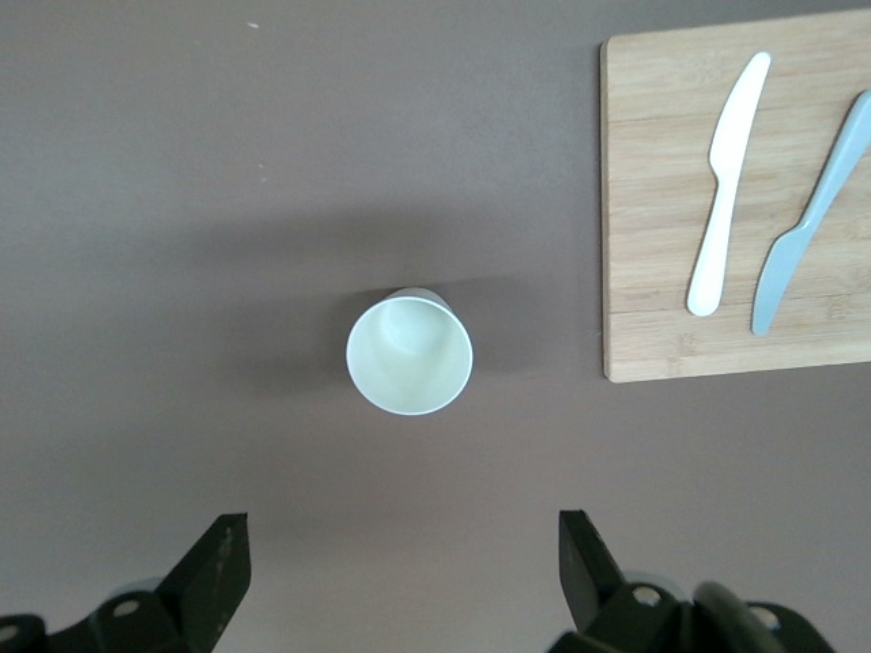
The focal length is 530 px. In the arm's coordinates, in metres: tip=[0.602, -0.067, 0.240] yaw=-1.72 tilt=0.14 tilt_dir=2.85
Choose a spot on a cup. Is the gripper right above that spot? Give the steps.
Cup: pixel (410, 357)
Where the gripper would land: (426, 328)
Offset right in the picture ≈ -0.012 m
Offset up in the picture ≈ -0.020 m
Picture right, in the arm's axes = (cos(yaw), sin(yaw)) = (cos(-1.72), sin(-1.72)) = (-0.149, -0.989)
Picture up, in the arm's axes = (-sin(yaw), cos(yaw)) = (0.989, -0.149)
Move = offset right × picture right + offset up × picture up = -0.012 × (-0.149, -0.989) + (-0.020) × (0.989, -0.149) = (-0.018, 0.015) m
Target = tip + move = (0.602, -0.067) + (-0.018, 0.015) = (0.584, -0.052) m
Distance to move = √((-0.018)² + 0.015²) = 0.023 m
Lined up (within 0.02 m)? 0.023 ≥ 0.02, so no
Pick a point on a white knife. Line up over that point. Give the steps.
White knife: pixel (736, 119)
Where the gripper would land: (426, 328)
Offset right in the picture ≈ 0.209 m
Offset up in the picture ≈ 0.144 m
Picture right, in the arm's axes = (cos(yaw), sin(yaw)) = (cos(-1.72), sin(-1.72)) = (-0.149, -0.989)
Picture up, in the arm's axes = (-sin(yaw), cos(yaw)) = (0.989, -0.149)
Move = offset right × picture right + offset up × picture up = 0.209 × (-0.149, -0.989) + 0.144 × (0.989, -0.149) = (0.111, -0.228) m
Target = tip + move = (0.602, -0.067) + (0.111, -0.228) = (0.713, -0.295) m
Distance to move = √(0.111² + (-0.228)²) = 0.254 m
Lined up already (within 0.02 m)? 0.254 ≥ 0.02, so no
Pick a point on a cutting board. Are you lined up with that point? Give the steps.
Cutting board: pixel (667, 80)
Where the gripper would land: (426, 328)
Offset right in the picture ≈ 0.161 m
Offset up in the picture ≈ 0.168 m
Picture right, in the arm's axes = (cos(yaw), sin(yaw)) = (cos(-1.72), sin(-1.72)) = (-0.149, -0.989)
Picture up, in the arm's axes = (-sin(yaw), cos(yaw)) = (0.989, -0.149)
Move = offset right × picture right + offset up × picture up = 0.161 × (-0.149, -0.989) + 0.168 × (0.989, -0.149) = (0.142, -0.184) m
Target = tip + move = (0.602, -0.067) + (0.142, -0.184) = (0.744, -0.251) m
Distance to move = √(0.142² + (-0.184)²) = 0.232 m
Lined up (within 0.02 m)? 0.232 ≥ 0.02, so no
